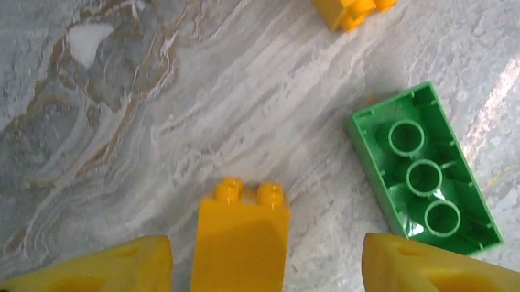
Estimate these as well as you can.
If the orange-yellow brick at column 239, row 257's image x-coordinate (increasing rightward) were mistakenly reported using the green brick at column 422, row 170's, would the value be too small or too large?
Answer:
Too large.
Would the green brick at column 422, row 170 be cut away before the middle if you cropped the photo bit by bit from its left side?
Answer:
No.
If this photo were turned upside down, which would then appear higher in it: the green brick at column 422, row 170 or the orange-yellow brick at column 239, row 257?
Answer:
The orange-yellow brick.
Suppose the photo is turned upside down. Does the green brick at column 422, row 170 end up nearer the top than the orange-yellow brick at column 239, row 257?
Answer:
No.
